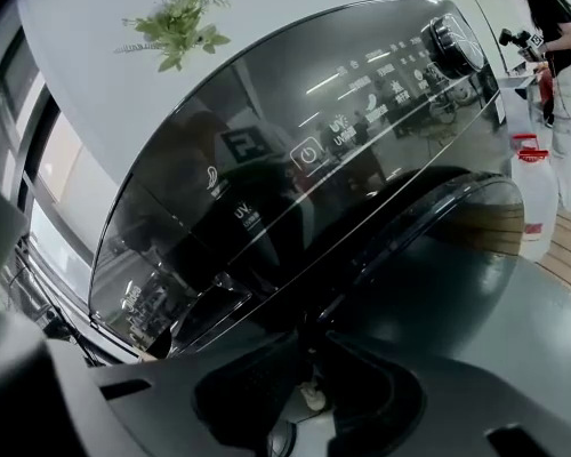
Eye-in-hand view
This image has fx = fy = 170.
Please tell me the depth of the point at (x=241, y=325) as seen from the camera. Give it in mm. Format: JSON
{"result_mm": 142}
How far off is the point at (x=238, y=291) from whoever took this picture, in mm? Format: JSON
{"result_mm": 128}
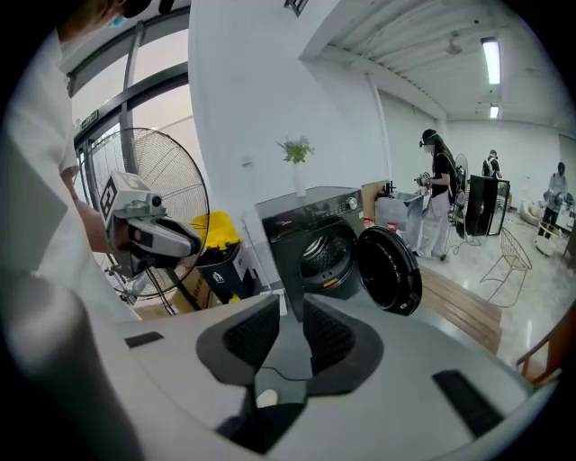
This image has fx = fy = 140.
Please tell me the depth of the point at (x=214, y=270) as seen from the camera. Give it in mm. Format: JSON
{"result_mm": 1022}
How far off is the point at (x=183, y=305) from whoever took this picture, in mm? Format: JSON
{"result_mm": 797}
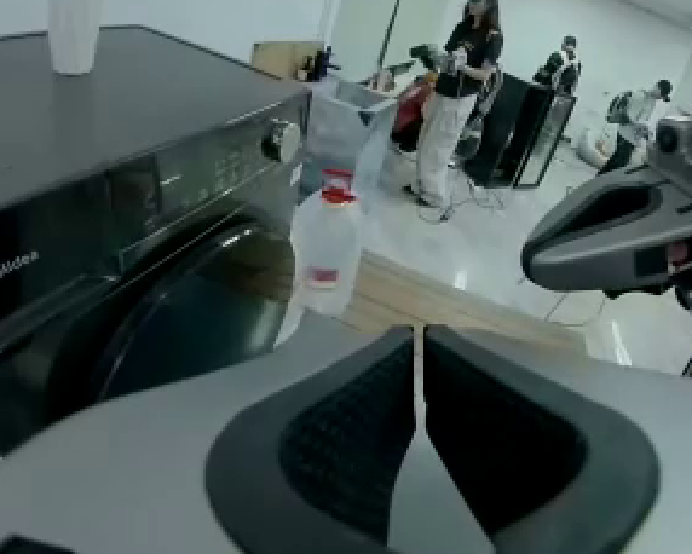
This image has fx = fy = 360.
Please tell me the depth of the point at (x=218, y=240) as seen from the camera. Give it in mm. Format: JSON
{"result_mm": 482}
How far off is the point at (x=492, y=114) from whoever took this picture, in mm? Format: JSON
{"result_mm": 2851}
